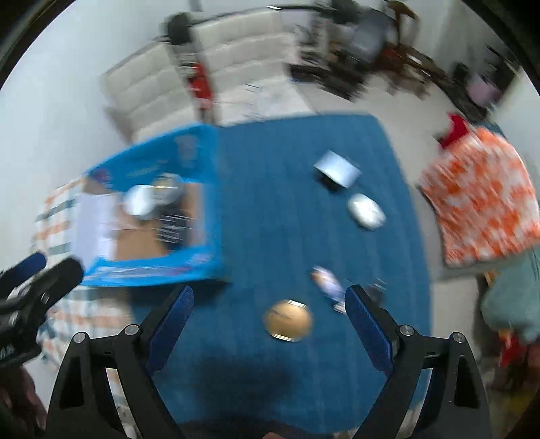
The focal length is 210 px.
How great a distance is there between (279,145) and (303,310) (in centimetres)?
32.4

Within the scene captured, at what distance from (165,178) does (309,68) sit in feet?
5.511

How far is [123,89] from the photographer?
664 mm

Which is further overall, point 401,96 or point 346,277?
point 401,96

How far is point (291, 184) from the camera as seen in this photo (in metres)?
0.387

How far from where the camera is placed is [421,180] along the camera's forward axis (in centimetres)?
63.2

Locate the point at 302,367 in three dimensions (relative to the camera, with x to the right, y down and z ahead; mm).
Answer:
(60, 242, 302)

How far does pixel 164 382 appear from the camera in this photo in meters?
0.306

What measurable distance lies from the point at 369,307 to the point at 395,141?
159.4 centimetres

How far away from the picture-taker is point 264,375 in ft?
0.993

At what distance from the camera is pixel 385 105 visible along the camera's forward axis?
1321 mm

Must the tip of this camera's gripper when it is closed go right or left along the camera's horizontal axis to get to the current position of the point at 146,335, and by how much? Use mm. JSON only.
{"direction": "left", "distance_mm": 51}

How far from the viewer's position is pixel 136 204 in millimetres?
362

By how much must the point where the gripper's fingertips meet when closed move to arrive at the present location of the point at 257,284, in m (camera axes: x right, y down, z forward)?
(-0.020, 0.058, 0.218)

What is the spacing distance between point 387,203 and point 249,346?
372mm

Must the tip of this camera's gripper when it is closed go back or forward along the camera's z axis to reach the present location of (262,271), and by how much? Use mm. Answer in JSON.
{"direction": "forward", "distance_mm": 223}

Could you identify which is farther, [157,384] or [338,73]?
[338,73]

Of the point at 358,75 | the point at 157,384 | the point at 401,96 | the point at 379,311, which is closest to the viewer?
the point at 379,311

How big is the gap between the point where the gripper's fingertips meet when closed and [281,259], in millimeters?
227

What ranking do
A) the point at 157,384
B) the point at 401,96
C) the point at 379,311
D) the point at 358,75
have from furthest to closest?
the point at 401,96
the point at 358,75
the point at 157,384
the point at 379,311

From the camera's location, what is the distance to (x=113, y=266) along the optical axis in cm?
34.4

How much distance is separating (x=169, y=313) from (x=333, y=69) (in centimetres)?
176.0

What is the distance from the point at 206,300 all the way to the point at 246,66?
1.033 meters

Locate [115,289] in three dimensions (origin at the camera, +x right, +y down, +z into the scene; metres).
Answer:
(-0.345, 0.136, 0.363)

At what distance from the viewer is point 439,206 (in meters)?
0.592

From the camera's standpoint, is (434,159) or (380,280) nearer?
(380,280)

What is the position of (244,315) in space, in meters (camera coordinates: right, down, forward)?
(-0.041, 0.149, 0.335)
